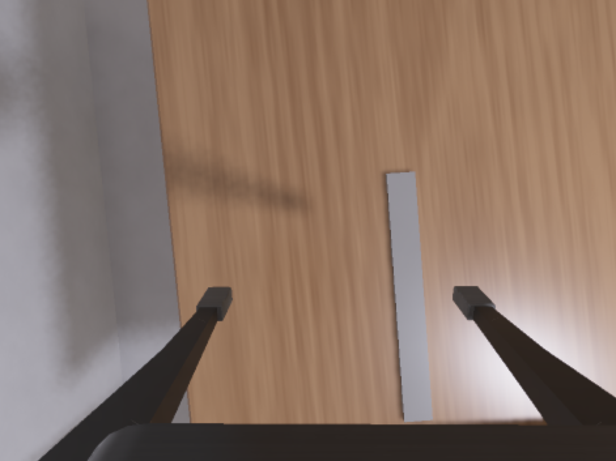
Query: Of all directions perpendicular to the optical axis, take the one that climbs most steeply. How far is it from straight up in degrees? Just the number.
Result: 89
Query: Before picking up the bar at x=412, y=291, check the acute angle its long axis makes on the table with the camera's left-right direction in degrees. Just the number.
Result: 86
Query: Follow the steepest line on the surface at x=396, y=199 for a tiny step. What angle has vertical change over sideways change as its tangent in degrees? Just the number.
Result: 0
